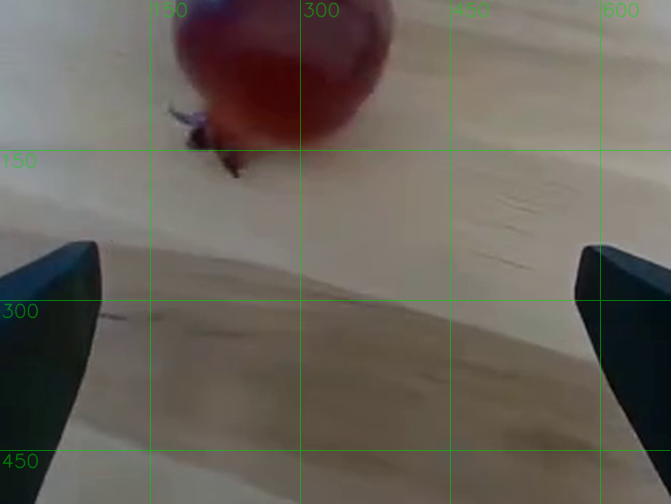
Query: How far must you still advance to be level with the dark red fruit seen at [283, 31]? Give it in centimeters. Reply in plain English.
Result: Still 3.6 cm.
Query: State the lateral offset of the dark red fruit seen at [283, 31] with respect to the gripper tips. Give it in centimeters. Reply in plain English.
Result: Looks like 0.9 cm left.
